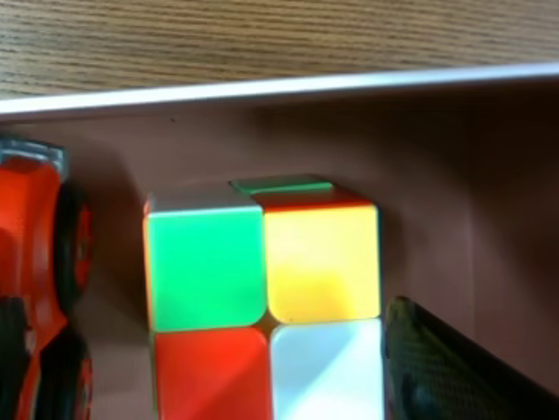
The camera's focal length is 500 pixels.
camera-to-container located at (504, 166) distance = 6 in.
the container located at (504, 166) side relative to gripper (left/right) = Right.
